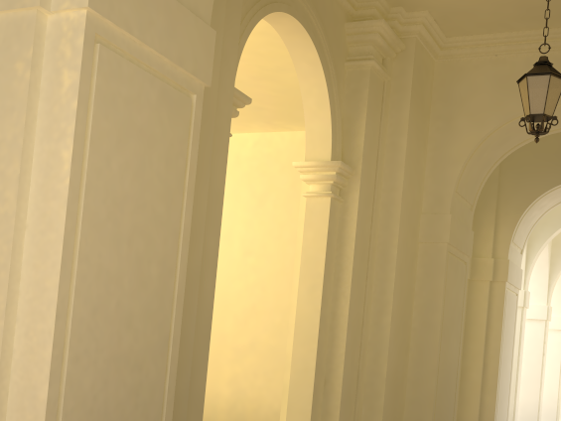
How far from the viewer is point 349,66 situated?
1213 cm

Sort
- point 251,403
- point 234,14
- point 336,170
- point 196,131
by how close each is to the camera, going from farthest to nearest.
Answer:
point 251,403, point 336,170, point 234,14, point 196,131

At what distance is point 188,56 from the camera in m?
6.37

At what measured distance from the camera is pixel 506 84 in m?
13.0

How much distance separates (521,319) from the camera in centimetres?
2172

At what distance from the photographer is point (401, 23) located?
12.7 metres

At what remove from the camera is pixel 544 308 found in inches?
991

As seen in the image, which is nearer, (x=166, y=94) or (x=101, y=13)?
(x=101, y=13)

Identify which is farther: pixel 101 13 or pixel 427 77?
pixel 427 77

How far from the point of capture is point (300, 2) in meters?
10.7

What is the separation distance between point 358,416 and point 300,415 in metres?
1.10

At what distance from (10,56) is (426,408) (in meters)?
8.88

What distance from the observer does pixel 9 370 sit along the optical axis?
5.14m

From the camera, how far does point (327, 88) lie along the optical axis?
449 inches

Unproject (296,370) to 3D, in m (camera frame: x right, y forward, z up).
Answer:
(0.21, 11.23, -2.09)

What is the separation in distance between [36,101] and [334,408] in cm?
706

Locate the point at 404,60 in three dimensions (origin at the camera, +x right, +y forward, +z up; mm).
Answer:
(1745, 12704, 2087)

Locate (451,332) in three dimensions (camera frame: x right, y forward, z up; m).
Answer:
(2.63, 13.29, -1.87)

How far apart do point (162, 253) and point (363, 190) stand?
613 cm

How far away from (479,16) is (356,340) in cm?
477

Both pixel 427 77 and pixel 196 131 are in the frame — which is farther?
pixel 427 77

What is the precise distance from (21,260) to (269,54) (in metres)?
10.2

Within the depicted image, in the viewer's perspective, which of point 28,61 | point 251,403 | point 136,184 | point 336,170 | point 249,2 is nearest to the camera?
point 28,61
